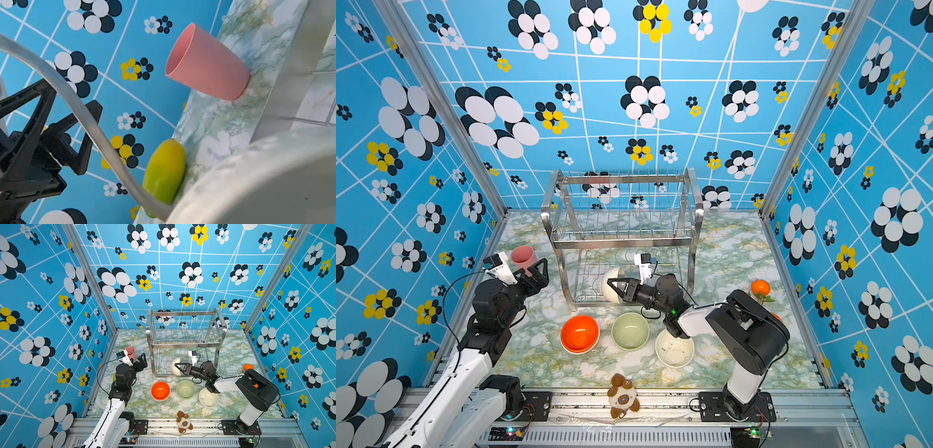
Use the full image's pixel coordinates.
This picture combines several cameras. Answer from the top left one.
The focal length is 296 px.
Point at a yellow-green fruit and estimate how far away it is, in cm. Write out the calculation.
Pixel: (165, 169)
Edges: (148, 164), (184, 175)
Size in pixels = √((184 - 148)² + (175 - 164)²) = 38 px
True size ≈ 5.9 cm
Distance = focal length · true size / size in pixels = 296 · 5.9 / 38 = 46.0 cm
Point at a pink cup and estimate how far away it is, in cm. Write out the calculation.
Pixel: (207, 65)
Edges: (173, 46), (248, 84)
Size in pixels = √((248 - 173)² + (84 - 46)²) = 84 px
True size ≈ 12.2 cm
Distance = focal length · true size / size in pixels = 296 · 12.2 / 84 = 43.0 cm
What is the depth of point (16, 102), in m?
0.257
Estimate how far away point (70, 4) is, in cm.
62.7
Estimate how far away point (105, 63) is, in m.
0.655
